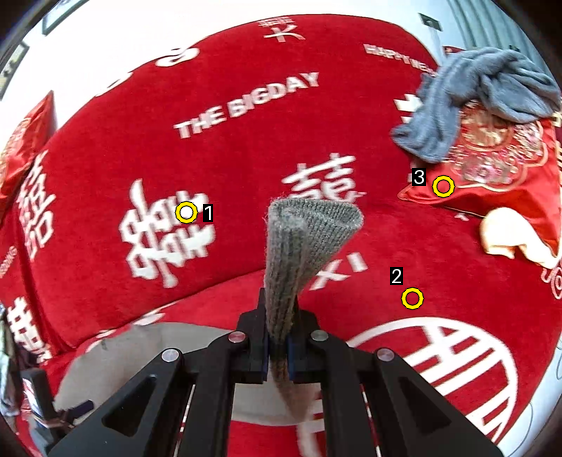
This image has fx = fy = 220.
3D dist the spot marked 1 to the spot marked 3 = 51 centimeters
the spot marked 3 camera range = 34 centimeters
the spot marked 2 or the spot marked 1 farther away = the spot marked 1
